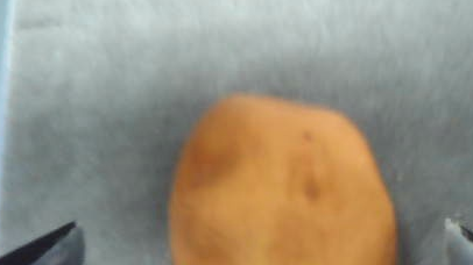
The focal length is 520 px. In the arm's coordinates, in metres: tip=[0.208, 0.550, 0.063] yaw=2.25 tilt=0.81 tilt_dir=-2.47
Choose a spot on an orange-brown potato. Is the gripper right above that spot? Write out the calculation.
Orange-brown potato: pixel (276, 194)
Where the gripper would land: (273, 235)
Offset right in the picture ≈ 0.000 m
Offset up in the picture ≈ 0.005 m
Picture right, in the arm's axes = (cos(yaw), sin(yaw)) = (cos(2.25), sin(2.25)) = (-0.628, 0.778)
Picture up, in the arm's axes = (-sin(yaw), cos(yaw)) = (-0.778, -0.628)
Move = offset right · picture right + offset up · picture up = 0.000 · (-0.628, 0.778) + 0.005 · (-0.778, -0.628) = (-0.004, -0.003) m
Goal = tip + move = (0.208, 0.550) + (-0.004, -0.003) = (0.204, 0.547) m
Distance to move = √((-0.004)² + (-0.003)²) = 0.005 m
Lined up (within 0.02 m)? 0.005 < 0.02, so yes
